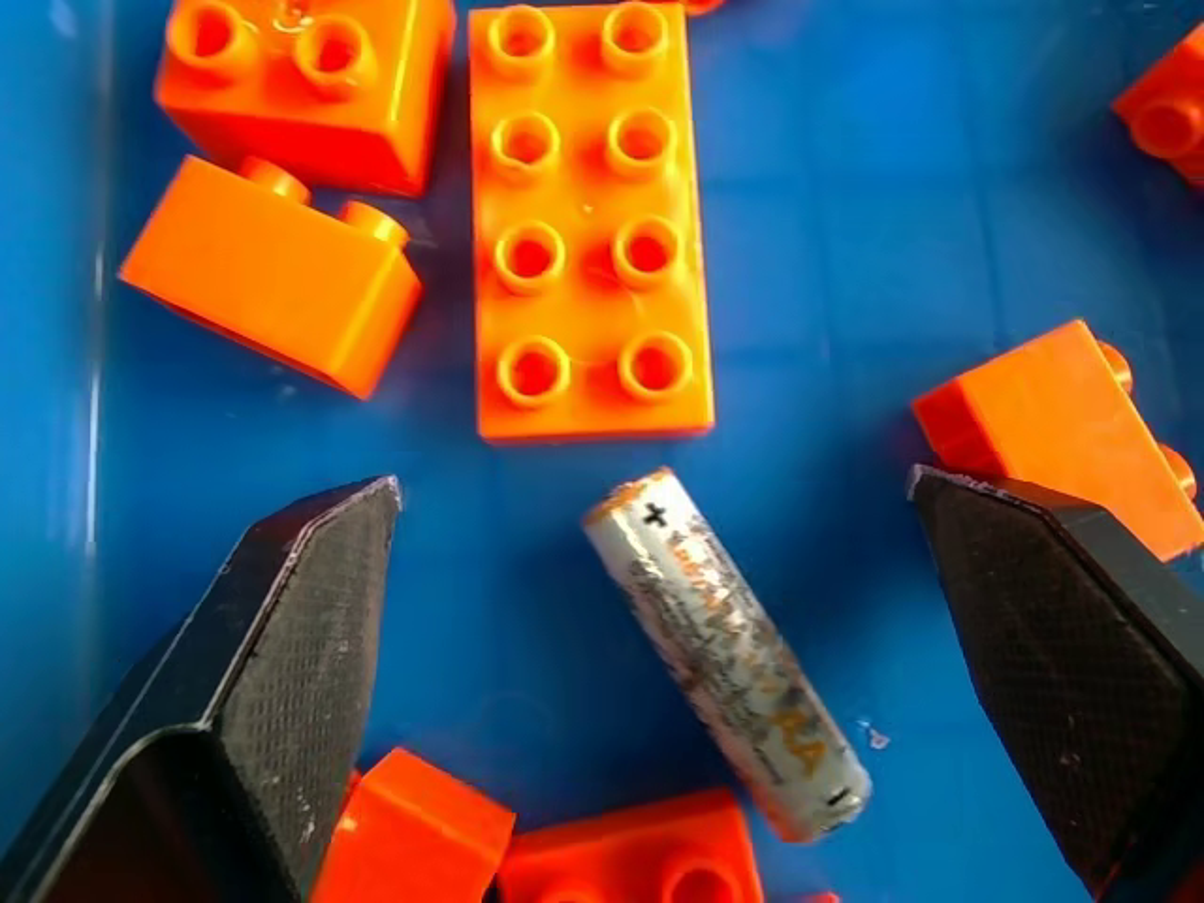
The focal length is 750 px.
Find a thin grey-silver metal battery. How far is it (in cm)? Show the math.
Position in the image: (725, 653)
Edge pixels: (617, 488), (838, 827)
Span in the image = sqrt((838 - 617)^2 + (827 - 488)^2) = 405 px
Real span ≈ 4.8 cm
Depth = focal length * real span / span in the image = 750 * 4.8 / 405 = 8.9 cm
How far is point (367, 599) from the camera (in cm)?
8.5
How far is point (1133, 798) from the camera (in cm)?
6.2
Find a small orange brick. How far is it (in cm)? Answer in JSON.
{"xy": [631, 851], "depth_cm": 9.2}
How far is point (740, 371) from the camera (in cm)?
10.9
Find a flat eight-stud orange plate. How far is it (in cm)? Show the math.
Position in the image: (587, 211)
Edge pixels: (473, 226), (699, 216)
Span in the image = sqrt((699 - 473)^2 + (226 - 216)^2) = 226 px
Real span ≈ 2.8 cm
Depth = focal length * real span / span in the image = 750 * 2.8 / 226 = 9.3 cm
